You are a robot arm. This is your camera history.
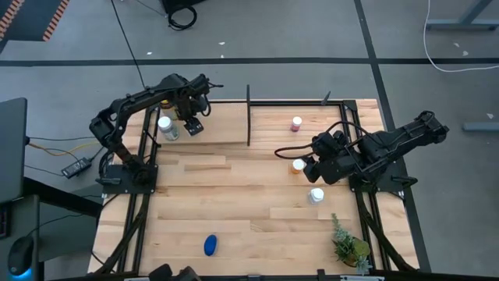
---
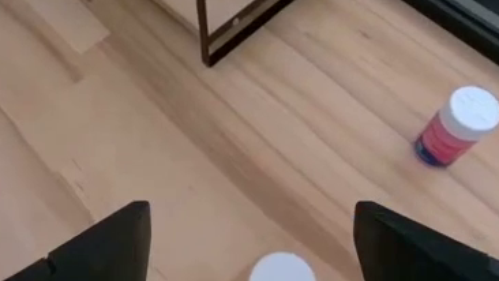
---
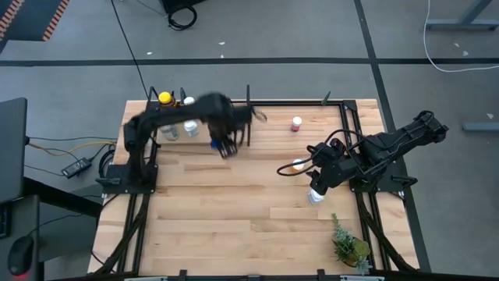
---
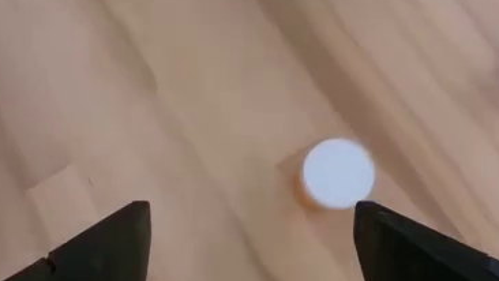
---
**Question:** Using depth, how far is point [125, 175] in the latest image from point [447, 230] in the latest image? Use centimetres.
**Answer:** 25.3

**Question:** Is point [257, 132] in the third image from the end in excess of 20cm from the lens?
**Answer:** Yes

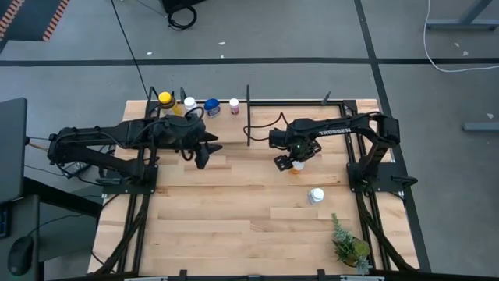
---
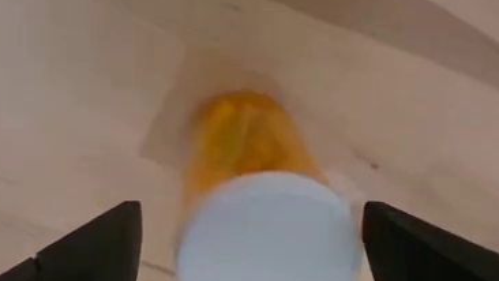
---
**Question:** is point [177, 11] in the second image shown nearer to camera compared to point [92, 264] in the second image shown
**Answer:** No

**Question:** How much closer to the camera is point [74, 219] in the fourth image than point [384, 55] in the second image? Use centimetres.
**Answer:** 11.9

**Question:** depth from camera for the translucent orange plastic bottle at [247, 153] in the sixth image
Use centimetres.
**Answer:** 11.2

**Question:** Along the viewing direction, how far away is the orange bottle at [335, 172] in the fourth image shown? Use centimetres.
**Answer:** 29.0

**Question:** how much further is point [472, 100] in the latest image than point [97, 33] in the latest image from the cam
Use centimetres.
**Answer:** 2.7

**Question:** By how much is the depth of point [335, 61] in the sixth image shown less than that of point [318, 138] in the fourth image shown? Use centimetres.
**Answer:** 20.7

